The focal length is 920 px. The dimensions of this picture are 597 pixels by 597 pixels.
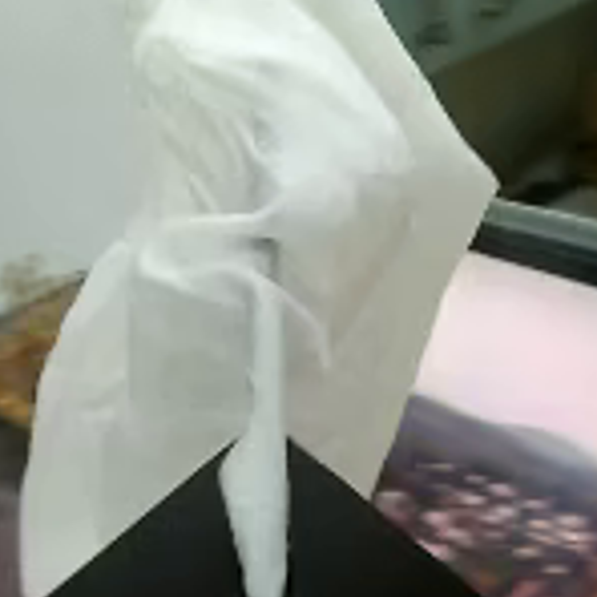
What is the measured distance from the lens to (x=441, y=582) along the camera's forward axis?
0.113 m

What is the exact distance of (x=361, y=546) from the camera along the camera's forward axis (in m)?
0.121

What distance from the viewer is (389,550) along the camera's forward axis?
4.73 inches

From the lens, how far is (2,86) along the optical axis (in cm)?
99.1

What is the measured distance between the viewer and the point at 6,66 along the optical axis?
0.984 m

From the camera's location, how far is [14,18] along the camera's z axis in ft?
3.176
